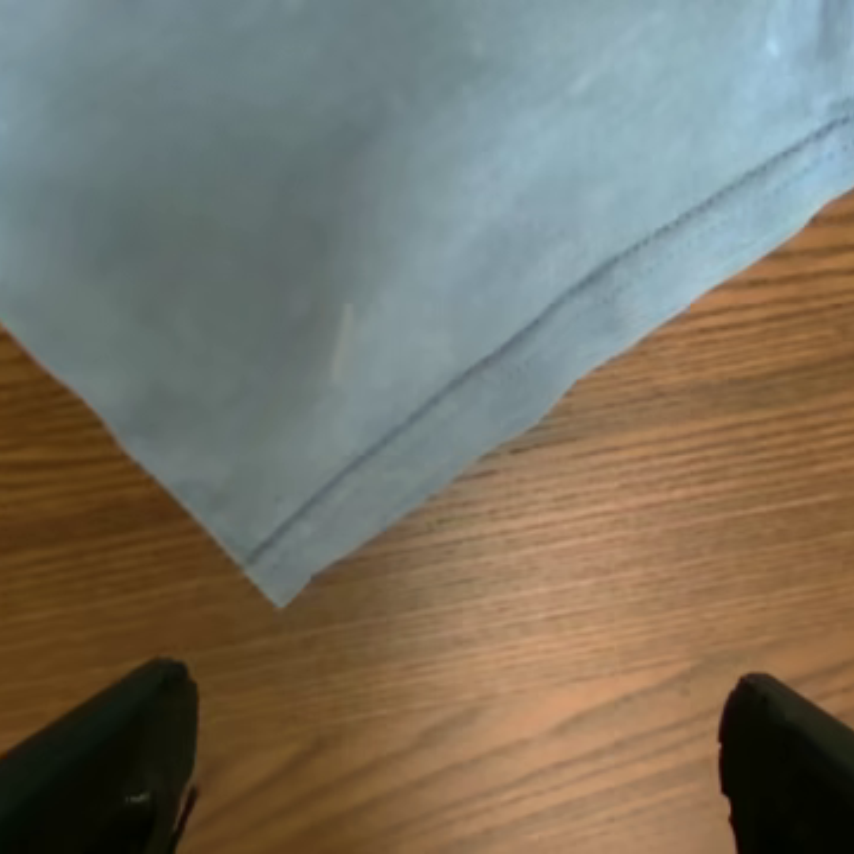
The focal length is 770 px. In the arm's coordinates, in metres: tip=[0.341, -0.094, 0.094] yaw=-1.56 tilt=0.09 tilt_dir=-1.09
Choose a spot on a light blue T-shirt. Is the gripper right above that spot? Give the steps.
Light blue T-shirt: at (316, 217)
Where the gripper would land: (428, 398)
Gap right in the picture ≈ -0.025 m
Gap up in the picture ≈ 0.043 m
Picture right, in the arm's axes = (cos(yaw), sin(yaw)) = (cos(-1.56), sin(-1.56)) = (0.011, -1.000)
Picture up, in the arm's axes = (-sin(yaw), cos(yaw)) = (1.000, 0.011)
Move = gap right × picture right + gap up × picture up = -0.025 × (0.011, -1.000) + 0.043 × (1.000, 0.011) = (0.043, 0.025) m
Goal = tip + move = (0.341, -0.094) + (0.043, 0.025) = (0.384, -0.069) m
Distance to move = √(0.043² + 0.025²) = 0.050 m
Lined up (within 0.02 m)? 0.050 ≥ 0.02, so no
